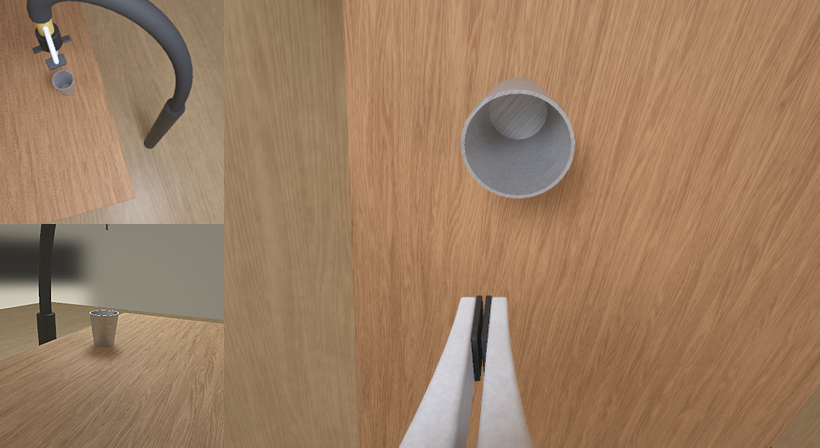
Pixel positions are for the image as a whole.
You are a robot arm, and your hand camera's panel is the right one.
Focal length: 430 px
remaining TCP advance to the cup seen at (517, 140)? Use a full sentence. The forward distance from the fingertips along the tool axis to the cup seen at (517, 140) is 342 mm.
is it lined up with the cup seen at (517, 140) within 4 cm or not No.
